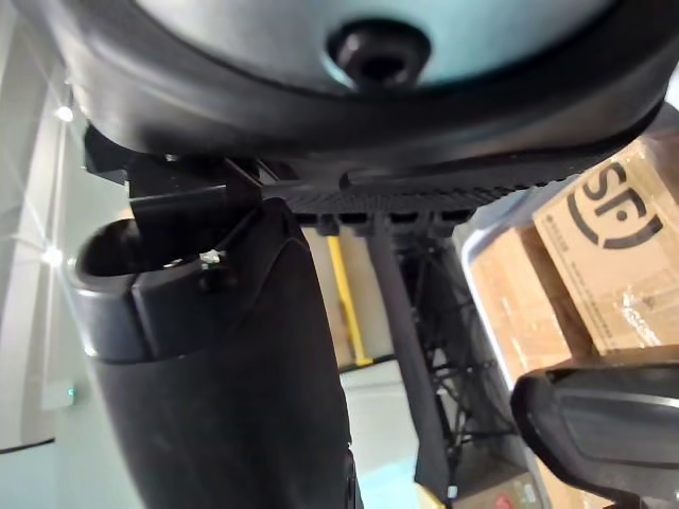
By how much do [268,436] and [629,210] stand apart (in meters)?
0.303

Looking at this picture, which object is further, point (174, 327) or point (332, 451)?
point (332, 451)

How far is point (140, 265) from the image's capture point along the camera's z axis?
6.5cm

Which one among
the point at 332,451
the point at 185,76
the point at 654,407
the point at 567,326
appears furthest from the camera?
the point at 567,326

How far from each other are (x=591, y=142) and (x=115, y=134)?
0.303ft

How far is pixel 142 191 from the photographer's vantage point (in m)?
0.060

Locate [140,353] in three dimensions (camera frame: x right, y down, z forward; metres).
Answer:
(-0.032, 0.015, 0.050)

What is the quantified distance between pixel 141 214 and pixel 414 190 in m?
0.059

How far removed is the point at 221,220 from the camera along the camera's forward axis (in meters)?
0.063

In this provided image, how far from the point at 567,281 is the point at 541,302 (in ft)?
0.149

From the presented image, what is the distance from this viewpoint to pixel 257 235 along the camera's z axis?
0.063 m

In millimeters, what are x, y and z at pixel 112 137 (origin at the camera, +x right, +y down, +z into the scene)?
(-45, -23, 62)

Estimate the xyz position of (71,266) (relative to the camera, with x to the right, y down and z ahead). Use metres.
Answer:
(-0.047, 0.001, 0.055)

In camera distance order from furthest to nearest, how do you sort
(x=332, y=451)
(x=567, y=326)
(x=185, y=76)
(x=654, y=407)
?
(x=567, y=326)
(x=654, y=407)
(x=332, y=451)
(x=185, y=76)

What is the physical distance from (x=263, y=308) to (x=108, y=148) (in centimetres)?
4.6

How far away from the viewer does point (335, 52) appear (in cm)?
4.5

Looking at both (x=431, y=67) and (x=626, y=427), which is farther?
(x=626, y=427)

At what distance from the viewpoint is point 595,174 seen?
0.260 meters

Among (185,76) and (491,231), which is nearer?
(185,76)

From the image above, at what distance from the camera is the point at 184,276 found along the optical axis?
0.162ft

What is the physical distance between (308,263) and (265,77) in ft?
0.139

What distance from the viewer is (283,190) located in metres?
0.079

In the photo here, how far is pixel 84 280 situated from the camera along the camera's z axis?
0.051 m
